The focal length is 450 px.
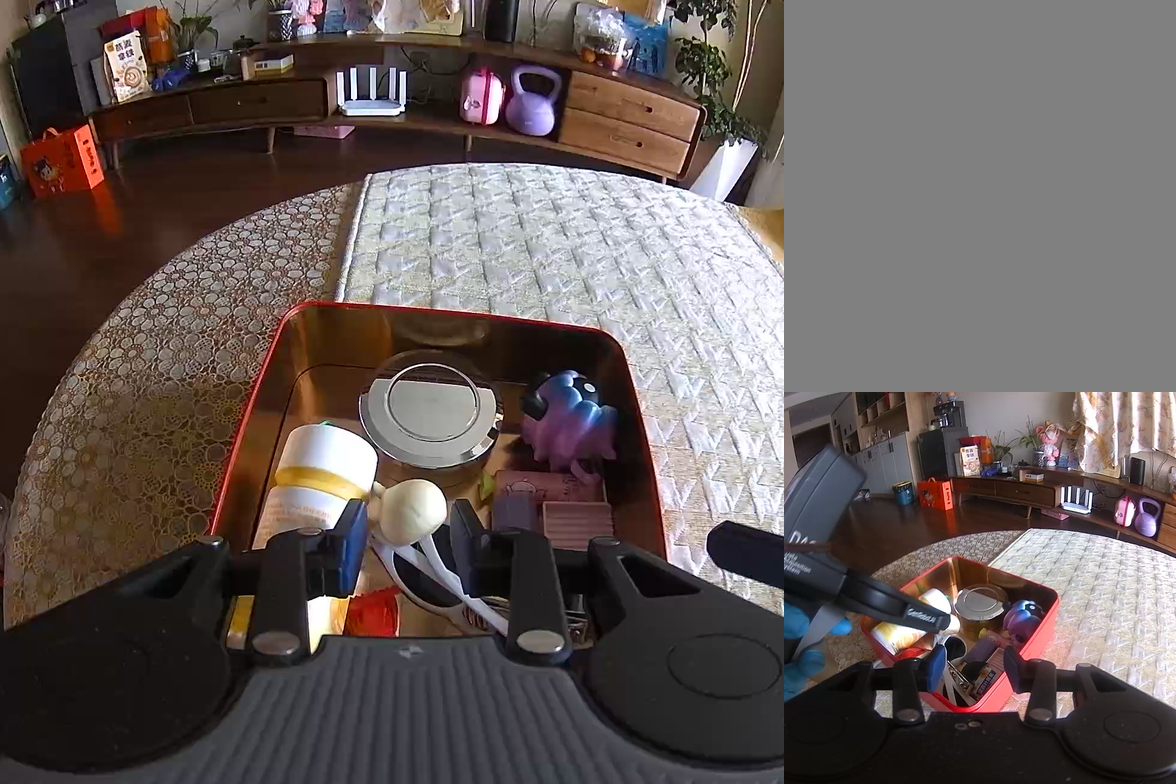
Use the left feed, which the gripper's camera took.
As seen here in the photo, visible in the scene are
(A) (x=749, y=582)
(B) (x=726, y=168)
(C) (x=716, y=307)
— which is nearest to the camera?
(A) (x=749, y=582)

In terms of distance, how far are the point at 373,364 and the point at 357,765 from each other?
23.1cm

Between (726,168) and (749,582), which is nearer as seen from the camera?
(749,582)

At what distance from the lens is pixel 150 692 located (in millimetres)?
44

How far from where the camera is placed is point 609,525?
19.9 cm

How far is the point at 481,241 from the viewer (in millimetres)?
376

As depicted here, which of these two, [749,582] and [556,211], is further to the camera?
[556,211]

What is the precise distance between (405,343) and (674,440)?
18.4 centimetres

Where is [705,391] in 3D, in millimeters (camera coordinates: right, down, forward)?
(231, -2, 276)

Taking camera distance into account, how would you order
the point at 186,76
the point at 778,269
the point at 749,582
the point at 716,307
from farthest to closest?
the point at 186,76 > the point at 778,269 > the point at 716,307 > the point at 749,582

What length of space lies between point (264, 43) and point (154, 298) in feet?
5.214

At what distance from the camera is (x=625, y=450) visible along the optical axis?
19.7cm

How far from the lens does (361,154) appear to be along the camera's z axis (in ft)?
5.120

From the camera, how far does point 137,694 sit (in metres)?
0.044

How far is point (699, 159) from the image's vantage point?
1220 millimetres

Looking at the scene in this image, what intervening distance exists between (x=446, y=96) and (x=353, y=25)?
1.595 feet

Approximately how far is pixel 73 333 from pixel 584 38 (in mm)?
1904

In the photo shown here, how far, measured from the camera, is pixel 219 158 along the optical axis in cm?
160.1

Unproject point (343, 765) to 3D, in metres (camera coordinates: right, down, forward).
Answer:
(-0.006, 0.042, 0.038)

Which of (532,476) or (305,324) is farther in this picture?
(305,324)

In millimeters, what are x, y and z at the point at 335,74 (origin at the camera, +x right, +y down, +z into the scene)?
(-217, -1163, 1347)

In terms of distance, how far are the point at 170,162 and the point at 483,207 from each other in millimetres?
1814

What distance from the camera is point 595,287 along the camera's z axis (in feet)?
1.124
